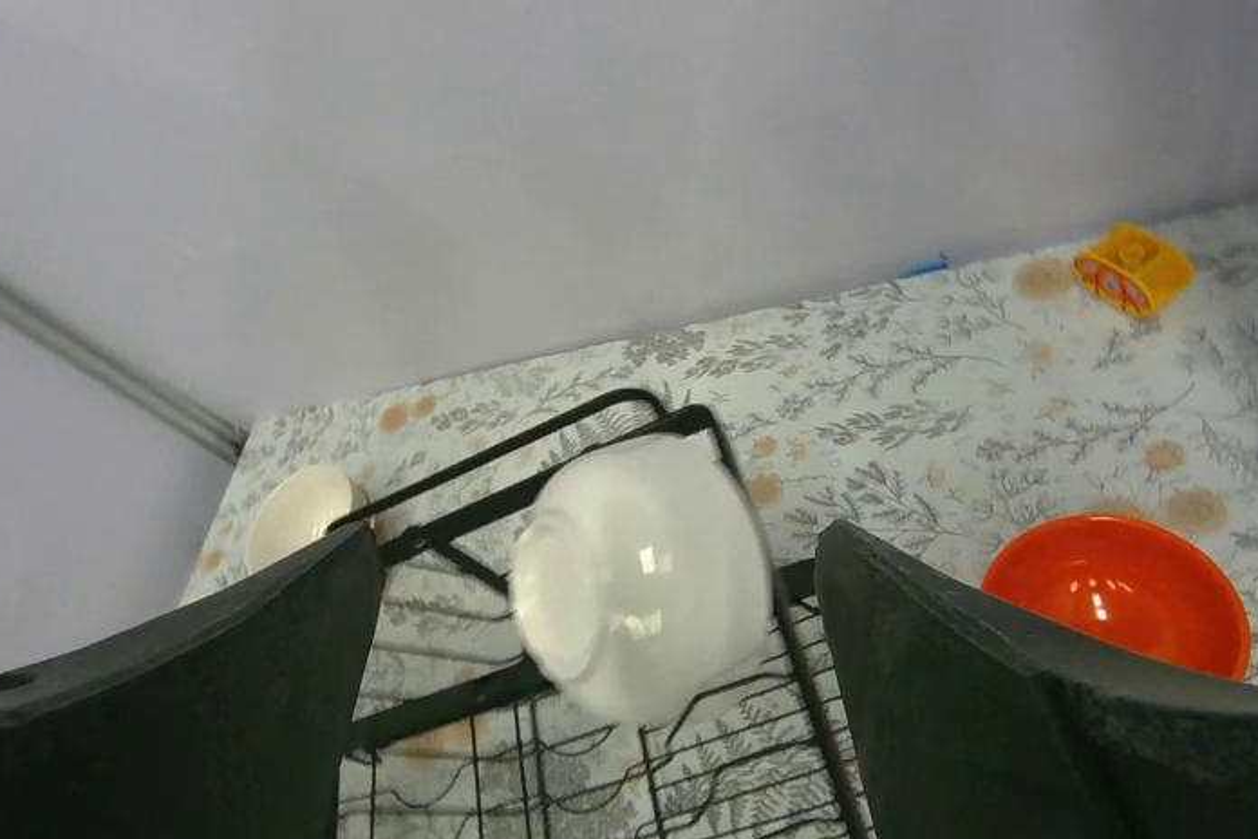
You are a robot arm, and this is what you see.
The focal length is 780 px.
1. Seen from the camera, which is farther off, the white bowl at <638, 588> or the orange bowl at <1107, 574>?
orange bowl
2. What's the minimum gripper opening that fits around the white bowl at <638, 588>? Answer in centimeters. Round it. Just the number.
10
3. Please compute the straight-line distance between the orange bowl at <1107, 574> and the white bowl at <638, 588>. Answer in centimeters. Round it. Just the number.
30
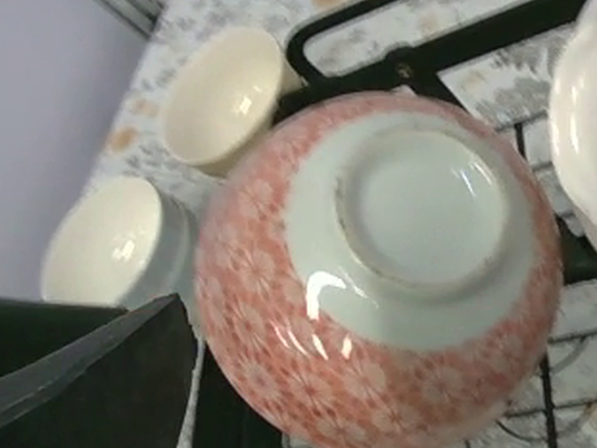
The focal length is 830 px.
4. Seen from the camera, which is farther off, the small white glazed ceramic bowl at <231, 85> or the pink-patterned bowl at <377, 260>?
small white glazed ceramic bowl
5. What's the minimum gripper opening that fits around the pink-patterned bowl at <377, 260>? Answer in centimeters. Round it. Just the number.
10
6. Please compute the straight-line distance between the small white glazed ceramic bowl at <231, 85> and the pink-patterned bowl at <377, 260>. Answer in centimeters. Round it. Just the number.
46
